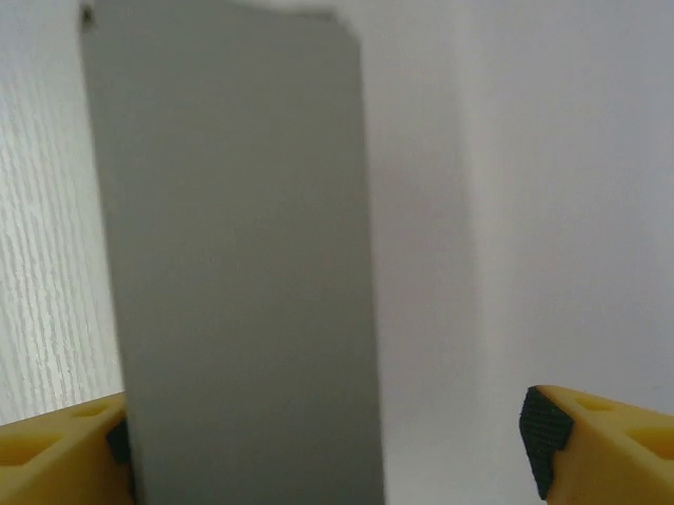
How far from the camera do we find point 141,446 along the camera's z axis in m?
0.066

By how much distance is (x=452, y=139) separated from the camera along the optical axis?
179 mm

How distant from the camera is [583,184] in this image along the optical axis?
192 mm

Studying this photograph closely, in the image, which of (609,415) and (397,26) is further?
(397,26)

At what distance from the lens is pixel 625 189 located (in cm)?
19.6

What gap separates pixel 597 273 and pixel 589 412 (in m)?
0.145

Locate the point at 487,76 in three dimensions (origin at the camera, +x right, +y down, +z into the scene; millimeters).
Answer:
(65, -77, 180)

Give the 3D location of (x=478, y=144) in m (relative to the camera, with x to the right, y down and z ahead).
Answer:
(0.061, -0.047, 0.181)

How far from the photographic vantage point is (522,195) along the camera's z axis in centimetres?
18.6

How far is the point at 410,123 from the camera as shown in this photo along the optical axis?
17.5 centimetres

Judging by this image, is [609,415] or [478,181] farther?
[478,181]

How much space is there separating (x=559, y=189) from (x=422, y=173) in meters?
0.068

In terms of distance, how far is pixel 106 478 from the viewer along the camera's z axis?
0.074 meters

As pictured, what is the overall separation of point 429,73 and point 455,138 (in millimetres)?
30

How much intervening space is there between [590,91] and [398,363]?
0.505 ft

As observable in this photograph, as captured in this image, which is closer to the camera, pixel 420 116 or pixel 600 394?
pixel 420 116

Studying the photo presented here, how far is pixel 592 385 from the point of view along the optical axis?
20.0 centimetres
